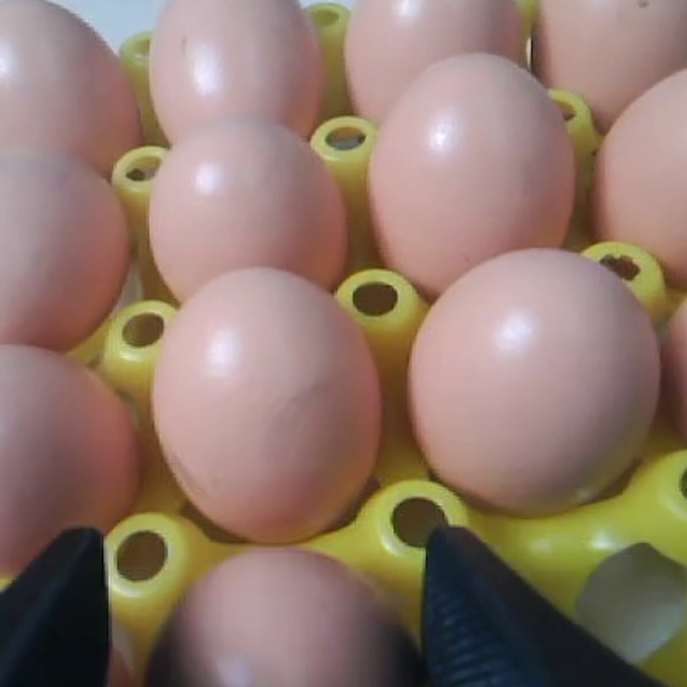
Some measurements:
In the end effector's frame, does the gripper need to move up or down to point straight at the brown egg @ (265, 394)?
up
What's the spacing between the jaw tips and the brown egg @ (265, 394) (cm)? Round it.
3 cm
